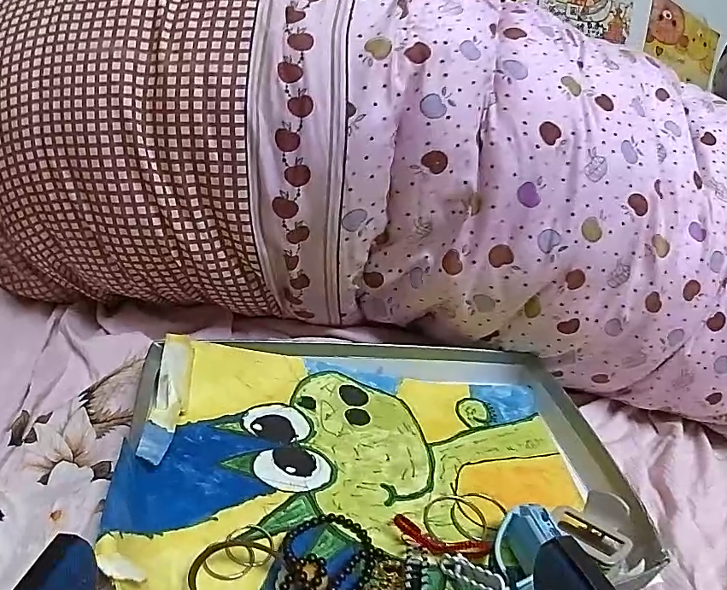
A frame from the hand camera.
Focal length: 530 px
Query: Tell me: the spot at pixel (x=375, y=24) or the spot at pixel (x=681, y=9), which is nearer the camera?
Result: The spot at pixel (x=375, y=24).
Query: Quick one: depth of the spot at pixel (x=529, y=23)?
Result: About 0.405 m.
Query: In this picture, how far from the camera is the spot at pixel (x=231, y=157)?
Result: About 0.361 m.
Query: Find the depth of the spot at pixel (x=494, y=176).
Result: About 0.384 m.
